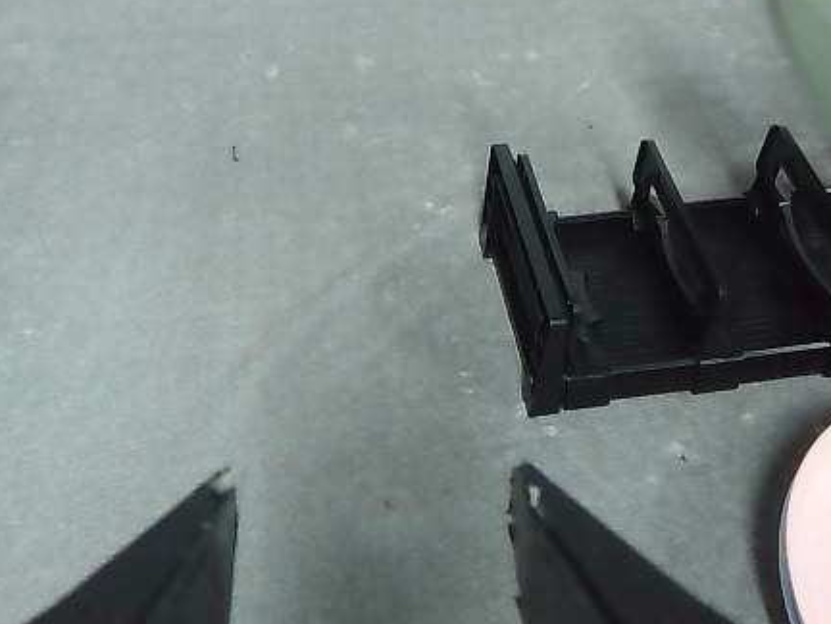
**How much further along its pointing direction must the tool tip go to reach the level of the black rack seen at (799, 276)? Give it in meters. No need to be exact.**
0.34 meters from the fingertips.

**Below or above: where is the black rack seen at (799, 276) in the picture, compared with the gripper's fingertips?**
The black rack seen at (799, 276) appears above the gripper's fingertips in the picture.

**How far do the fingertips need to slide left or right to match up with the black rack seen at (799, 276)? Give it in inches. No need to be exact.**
9 inches right, approximately.

